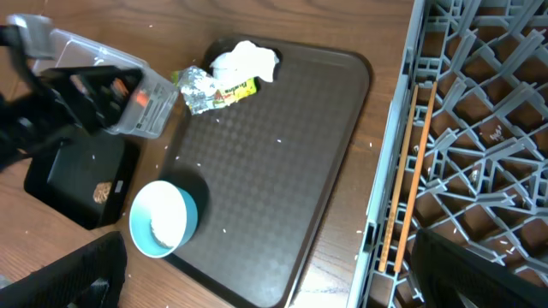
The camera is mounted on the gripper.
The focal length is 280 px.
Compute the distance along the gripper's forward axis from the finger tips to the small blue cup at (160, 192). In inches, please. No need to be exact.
~13 in

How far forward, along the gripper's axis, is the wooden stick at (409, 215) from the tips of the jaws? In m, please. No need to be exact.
~0.20 m

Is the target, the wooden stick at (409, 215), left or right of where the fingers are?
right

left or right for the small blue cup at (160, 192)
left

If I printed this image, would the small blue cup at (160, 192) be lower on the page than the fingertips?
no

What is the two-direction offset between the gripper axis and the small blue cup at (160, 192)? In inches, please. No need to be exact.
7 in left, then 7 in down

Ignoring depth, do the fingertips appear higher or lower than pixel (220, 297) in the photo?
higher

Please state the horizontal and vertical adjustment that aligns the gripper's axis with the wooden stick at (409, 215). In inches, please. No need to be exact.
6 in right, then 5 in down

